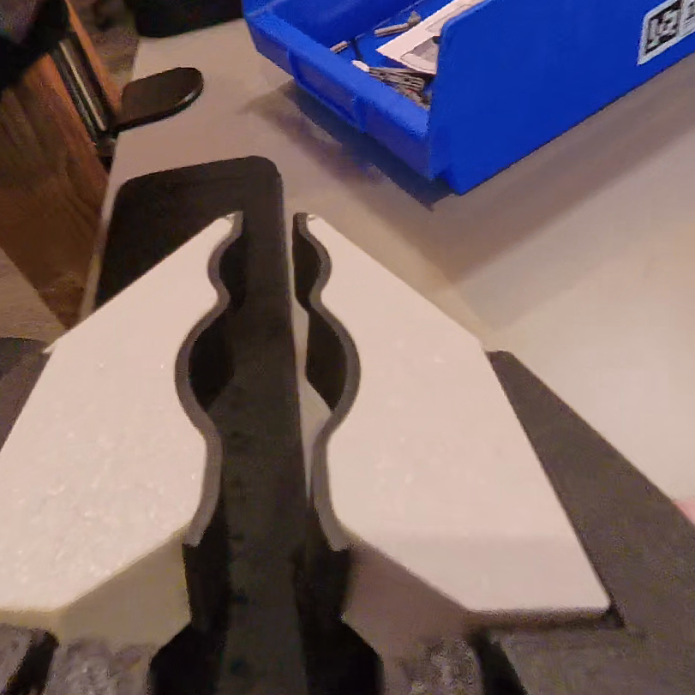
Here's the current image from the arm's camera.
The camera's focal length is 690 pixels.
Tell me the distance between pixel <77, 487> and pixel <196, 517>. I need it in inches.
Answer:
0.5
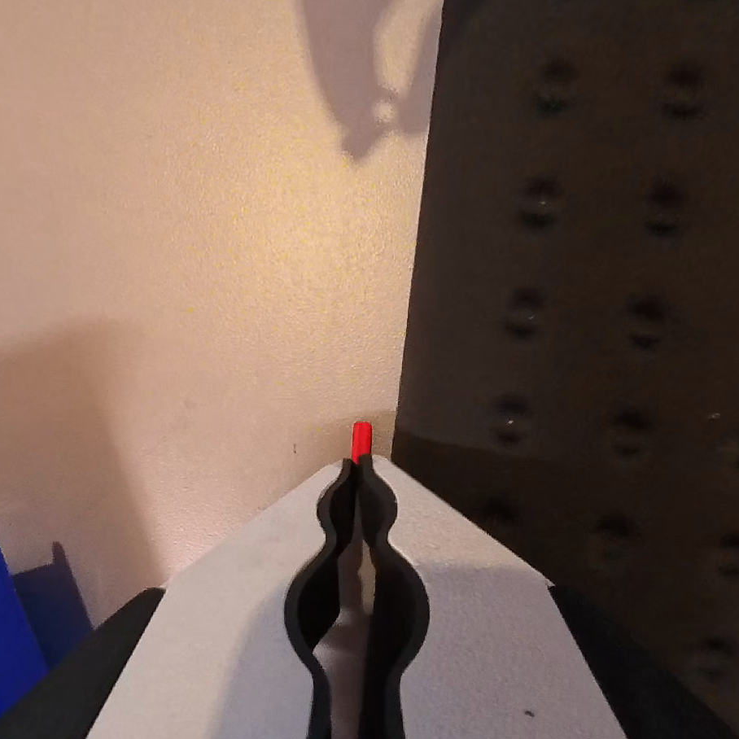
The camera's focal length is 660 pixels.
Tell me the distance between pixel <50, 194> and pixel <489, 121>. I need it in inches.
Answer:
3.9
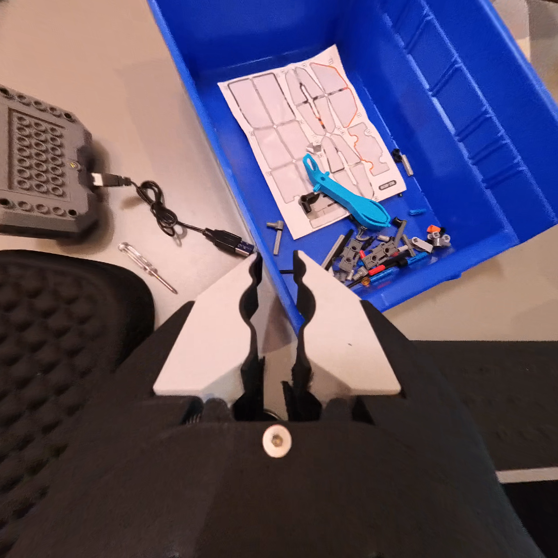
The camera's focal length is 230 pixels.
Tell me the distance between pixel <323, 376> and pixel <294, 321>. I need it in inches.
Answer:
2.3
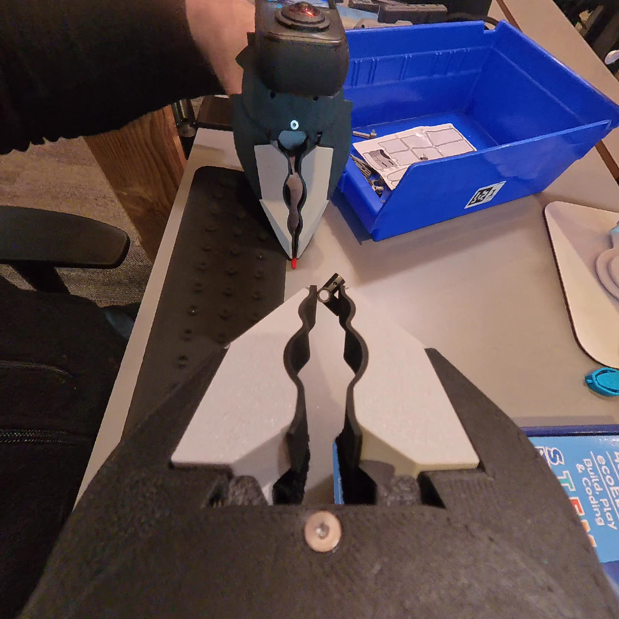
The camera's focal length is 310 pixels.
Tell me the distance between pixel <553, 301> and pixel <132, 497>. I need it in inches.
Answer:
15.4
